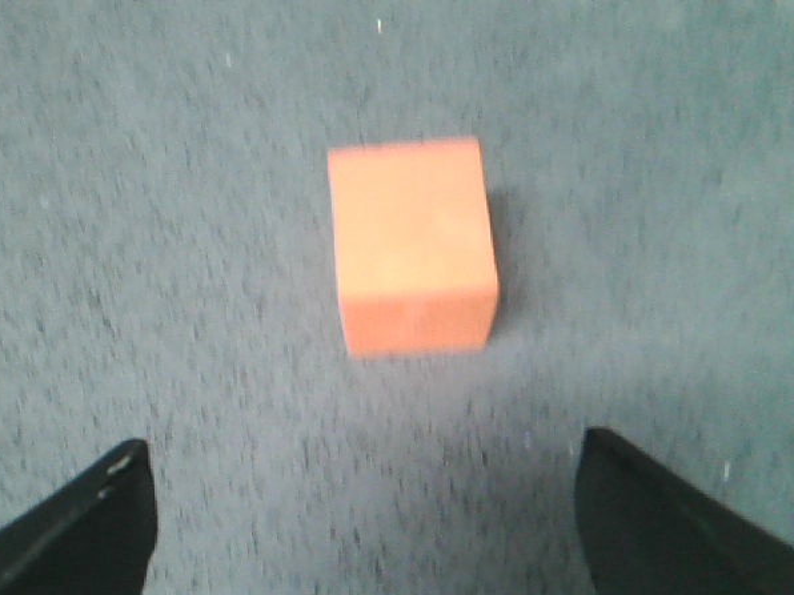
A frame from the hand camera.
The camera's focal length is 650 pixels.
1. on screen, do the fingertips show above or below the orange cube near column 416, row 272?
below
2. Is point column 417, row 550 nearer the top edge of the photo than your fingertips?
no
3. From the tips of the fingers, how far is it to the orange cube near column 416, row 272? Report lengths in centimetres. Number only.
12.8
